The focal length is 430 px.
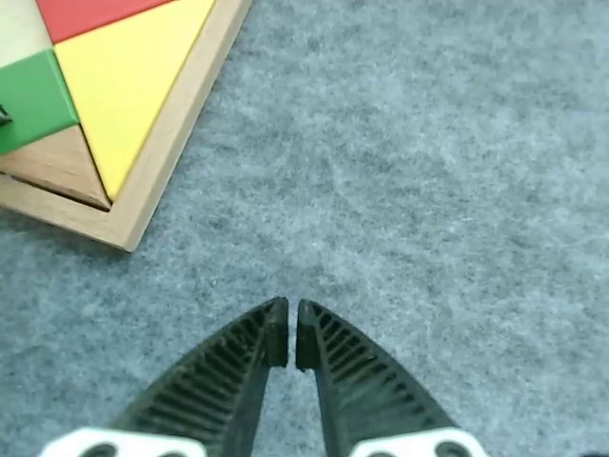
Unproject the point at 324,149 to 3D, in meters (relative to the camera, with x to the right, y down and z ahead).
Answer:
(0.003, -0.030, 0.159)

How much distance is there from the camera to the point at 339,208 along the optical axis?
153 mm

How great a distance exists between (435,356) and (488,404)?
2.1cm

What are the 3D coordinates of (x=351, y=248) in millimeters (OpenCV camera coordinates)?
(13, 7, 150)

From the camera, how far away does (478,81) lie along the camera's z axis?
166mm

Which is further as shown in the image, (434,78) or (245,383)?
(434,78)

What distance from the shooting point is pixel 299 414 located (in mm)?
132

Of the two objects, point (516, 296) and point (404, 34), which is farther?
point (404, 34)

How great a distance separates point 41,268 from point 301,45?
12.6 centimetres

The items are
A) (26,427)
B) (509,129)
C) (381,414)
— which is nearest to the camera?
(381,414)

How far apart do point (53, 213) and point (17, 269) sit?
0.025m

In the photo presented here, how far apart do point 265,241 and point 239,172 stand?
0.091 feet

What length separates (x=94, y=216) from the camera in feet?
0.470

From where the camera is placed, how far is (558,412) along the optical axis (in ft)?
0.444

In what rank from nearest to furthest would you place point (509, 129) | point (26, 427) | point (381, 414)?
point (381, 414)
point (26, 427)
point (509, 129)

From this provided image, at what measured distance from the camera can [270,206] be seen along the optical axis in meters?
0.154

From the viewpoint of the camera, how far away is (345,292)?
146 millimetres

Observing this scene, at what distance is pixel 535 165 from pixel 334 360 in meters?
0.108

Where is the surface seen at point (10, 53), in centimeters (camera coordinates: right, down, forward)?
(-12.0, -6.9, 16.8)

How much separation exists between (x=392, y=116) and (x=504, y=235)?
0.194 feet

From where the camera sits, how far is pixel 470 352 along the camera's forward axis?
0.460 feet

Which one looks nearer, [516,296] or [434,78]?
[516,296]

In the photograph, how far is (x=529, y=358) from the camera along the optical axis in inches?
5.49
